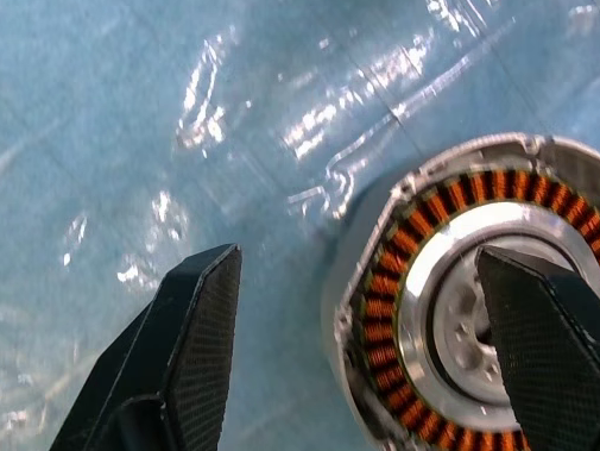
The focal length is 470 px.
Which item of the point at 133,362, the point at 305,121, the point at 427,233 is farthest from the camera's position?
the point at 305,121

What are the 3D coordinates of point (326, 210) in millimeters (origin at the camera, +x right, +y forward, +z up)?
(8, 141, 5)

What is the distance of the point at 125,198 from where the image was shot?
0.13 meters

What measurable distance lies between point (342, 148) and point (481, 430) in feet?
0.28

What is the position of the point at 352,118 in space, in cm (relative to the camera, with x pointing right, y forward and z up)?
(1.6, 14.2, 3.2)

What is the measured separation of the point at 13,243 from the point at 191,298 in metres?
0.08

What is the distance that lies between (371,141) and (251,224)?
0.04 m

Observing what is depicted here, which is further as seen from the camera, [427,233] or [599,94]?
[599,94]

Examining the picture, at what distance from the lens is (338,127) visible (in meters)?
0.14

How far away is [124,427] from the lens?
5.9 centimetres

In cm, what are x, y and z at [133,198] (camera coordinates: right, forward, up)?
(-4.7, 13.2, 0.8)

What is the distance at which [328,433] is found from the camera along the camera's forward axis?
0.15m

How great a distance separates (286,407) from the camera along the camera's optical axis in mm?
145

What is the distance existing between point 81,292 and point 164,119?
53mm

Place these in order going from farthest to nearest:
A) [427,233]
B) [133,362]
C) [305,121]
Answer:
1. [305,121]
2. [427,233]
3. [133,362]

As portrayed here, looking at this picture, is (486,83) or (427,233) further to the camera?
(486,83)

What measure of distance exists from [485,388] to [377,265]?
0.04 meters

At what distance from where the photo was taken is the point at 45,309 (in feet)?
0.43

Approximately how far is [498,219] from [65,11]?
0.420 ft

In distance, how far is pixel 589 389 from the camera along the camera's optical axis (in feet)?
0.21

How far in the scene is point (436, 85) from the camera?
0.480 feet

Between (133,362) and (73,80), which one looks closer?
(133,362)

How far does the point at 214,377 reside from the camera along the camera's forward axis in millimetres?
78
